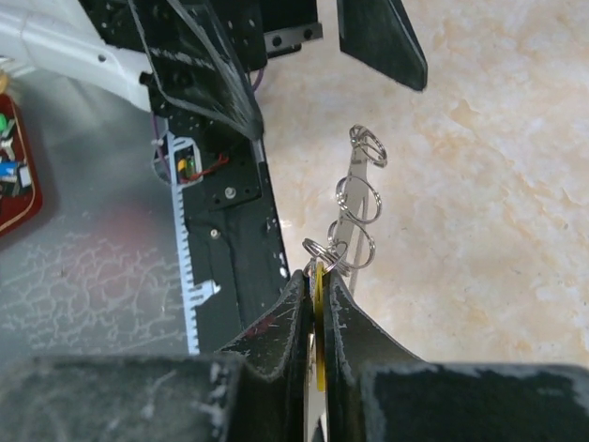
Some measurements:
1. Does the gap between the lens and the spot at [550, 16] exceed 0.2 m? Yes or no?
Yes
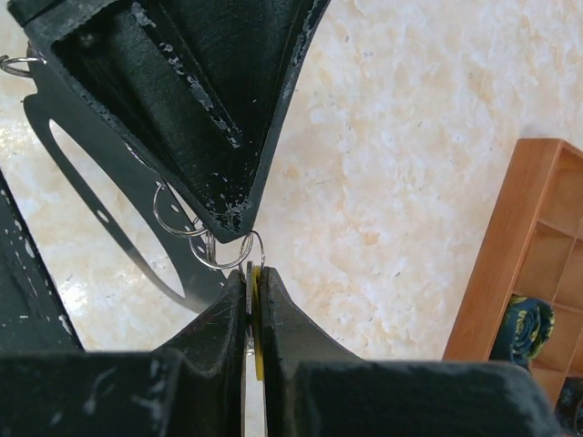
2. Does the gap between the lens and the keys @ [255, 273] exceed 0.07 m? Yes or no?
Yes
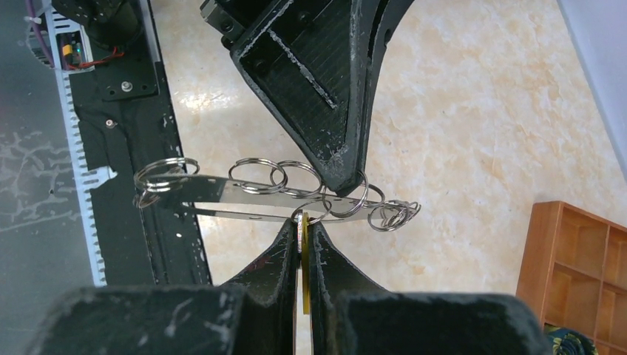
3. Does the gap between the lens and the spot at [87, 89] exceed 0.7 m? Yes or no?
No
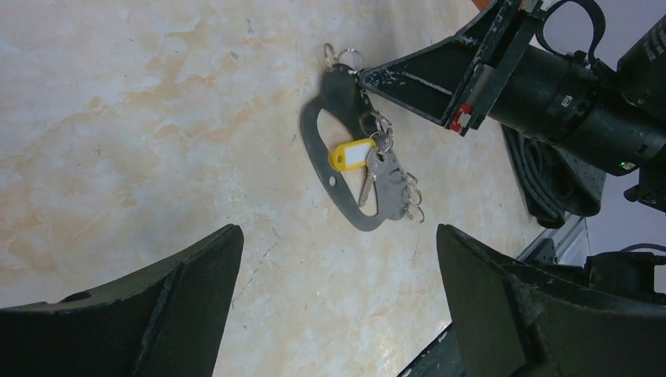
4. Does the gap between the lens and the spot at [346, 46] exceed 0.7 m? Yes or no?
No
